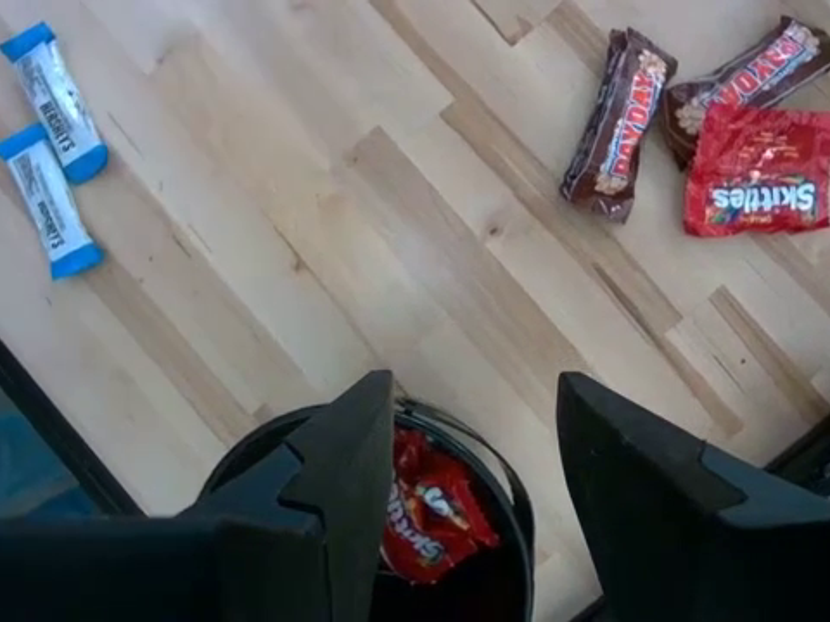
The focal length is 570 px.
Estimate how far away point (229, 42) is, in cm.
34.2
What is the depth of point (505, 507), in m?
0.217
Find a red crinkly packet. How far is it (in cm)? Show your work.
Location: (759, 173)
Endpoints: (690, 169), (828, 178)
Size in the image = √((828 − 690)² + (178 − 169)²) = 138 px
True size ≈ 7.7 cm
Depth = focal length × true size / size in the image = 570 × 7.7 / 138 = 31.8 cm
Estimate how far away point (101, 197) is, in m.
0.353
